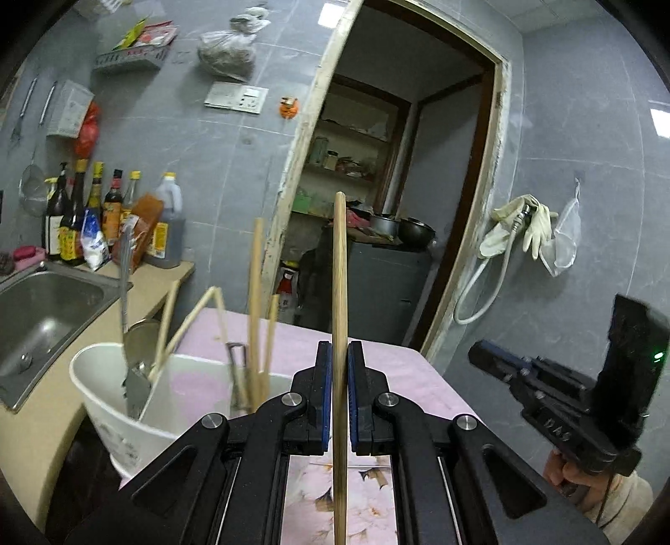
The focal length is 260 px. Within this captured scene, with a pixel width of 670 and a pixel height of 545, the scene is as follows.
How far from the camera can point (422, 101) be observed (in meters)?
1.604

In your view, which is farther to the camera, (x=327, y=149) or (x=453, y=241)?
(x=327, y=149)

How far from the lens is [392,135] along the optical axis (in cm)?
183.4

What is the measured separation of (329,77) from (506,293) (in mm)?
969

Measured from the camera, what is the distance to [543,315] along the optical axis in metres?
0.644

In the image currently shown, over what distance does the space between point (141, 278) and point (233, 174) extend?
1.212 feet

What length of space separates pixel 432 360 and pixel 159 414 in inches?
42.54

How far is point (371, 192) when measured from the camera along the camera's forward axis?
6.722 feet

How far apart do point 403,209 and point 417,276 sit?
26.08 inches

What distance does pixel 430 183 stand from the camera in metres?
1.475

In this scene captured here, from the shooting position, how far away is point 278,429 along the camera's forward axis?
6.4cm

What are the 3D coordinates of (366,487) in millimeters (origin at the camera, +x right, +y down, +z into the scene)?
(31, 213, 204)

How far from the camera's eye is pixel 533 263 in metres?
0.714

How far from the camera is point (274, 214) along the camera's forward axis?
0.705 m

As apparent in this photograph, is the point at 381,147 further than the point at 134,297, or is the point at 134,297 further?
the point at 381,147

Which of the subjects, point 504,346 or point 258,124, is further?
point 504,346

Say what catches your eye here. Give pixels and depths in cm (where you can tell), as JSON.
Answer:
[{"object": "metal ladle", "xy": [125, 302]}, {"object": "white plastic utensil bucket", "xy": [122, 424]}, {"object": "worktop", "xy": [401, 369], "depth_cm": 45.7}, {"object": "steel sink", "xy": [45, 310]}]

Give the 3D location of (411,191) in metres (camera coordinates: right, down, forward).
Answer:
(0.533, -0.649, 1.698)
